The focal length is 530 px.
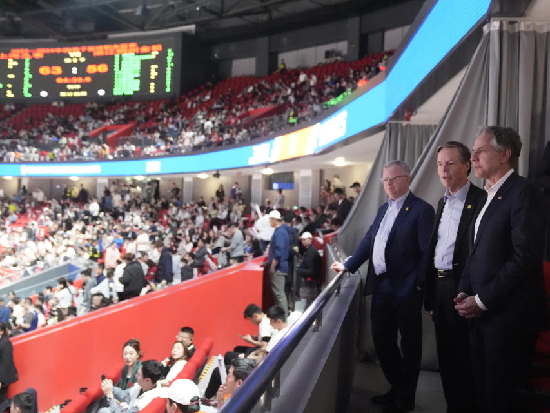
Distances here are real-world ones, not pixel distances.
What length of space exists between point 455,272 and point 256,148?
13.3 m

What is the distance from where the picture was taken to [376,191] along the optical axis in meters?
6.45

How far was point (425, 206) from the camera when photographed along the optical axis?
294cm

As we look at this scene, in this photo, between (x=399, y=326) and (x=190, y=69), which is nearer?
(x=399, y=326)

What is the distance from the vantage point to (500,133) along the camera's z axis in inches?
87.4

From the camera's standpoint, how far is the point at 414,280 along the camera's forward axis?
2914mm

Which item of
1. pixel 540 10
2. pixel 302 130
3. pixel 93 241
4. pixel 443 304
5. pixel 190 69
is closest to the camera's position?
pixel 443 304

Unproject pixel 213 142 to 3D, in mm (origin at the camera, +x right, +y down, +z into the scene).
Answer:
(-2170, -2248, 18457)

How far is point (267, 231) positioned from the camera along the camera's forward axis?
8796 mm

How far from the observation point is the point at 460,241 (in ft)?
8.14

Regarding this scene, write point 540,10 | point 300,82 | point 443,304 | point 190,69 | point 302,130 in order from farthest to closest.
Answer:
point 190,69
point 300,82
point 302,130
point 540,10
point 443,304

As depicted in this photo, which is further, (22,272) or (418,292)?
(22,272)

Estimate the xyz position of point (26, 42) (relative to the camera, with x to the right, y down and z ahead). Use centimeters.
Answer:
(-1418, -937, 3003)

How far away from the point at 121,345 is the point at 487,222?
6.05m

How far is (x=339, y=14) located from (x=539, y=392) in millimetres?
22950

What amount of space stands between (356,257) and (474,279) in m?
1.14

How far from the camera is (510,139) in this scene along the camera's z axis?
2.22 metres

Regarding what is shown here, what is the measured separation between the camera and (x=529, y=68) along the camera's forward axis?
3.25 metres

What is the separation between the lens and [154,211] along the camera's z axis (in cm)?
2085

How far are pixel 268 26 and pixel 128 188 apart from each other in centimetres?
1040

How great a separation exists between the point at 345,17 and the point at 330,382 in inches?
903

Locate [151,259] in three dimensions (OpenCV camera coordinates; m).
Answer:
(-2.69, 1.16, 11.45)
